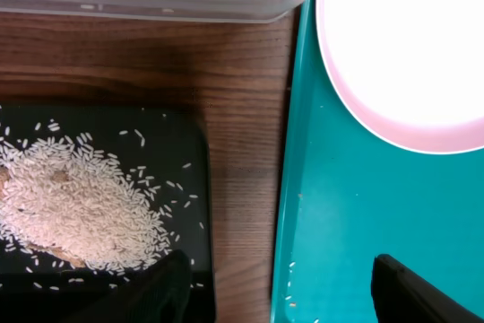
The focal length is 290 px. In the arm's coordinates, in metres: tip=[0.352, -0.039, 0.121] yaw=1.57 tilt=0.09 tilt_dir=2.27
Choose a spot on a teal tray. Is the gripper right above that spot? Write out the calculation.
Teal tray: pixel (463, 213)
Spot straight below the gripper: (269, 141)
Gap right in the image ≈ 0.168 m
Gap up in the image ≈ -0.069 m
Image right, in the arm's axes = (cos(yaw), sin(yaw)) = (cos(1.57), sin(1.57)) = (0.001, 1.000)
Image up, in the arm's axes = (-sin(yaw), cos(yaw)) = (-1.000, 0.001)
Move = gap right · image right + gap up · image up = 0.168 · (0.001, 1.000) + (-0.069) · (-1.000, 0.001) = (0.069, 0.168) m
New position = tip + move = (0.352, -0.039) + (0.069, 0.168) = (0.421, 0.129) m
Distance to move = √(0.069² + 0.168²) = 0.182 m
Lined up (within 0.02 m)? 0.182 ≥ 0.02, so no
